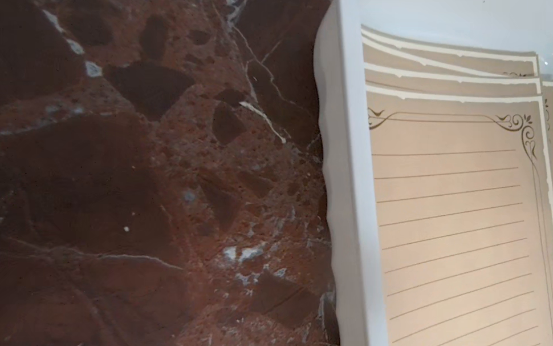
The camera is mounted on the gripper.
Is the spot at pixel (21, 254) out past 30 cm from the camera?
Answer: No
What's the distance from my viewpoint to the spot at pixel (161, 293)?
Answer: Estimated at 17.9 cm.
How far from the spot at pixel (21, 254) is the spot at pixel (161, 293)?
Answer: 4.8 cm or so.
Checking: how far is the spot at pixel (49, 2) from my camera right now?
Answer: Around 18.9 cm.
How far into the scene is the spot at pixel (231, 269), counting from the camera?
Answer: 18.8 cm from the camera.
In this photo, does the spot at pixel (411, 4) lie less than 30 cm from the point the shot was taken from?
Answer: Yes
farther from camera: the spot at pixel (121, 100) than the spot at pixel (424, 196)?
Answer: No
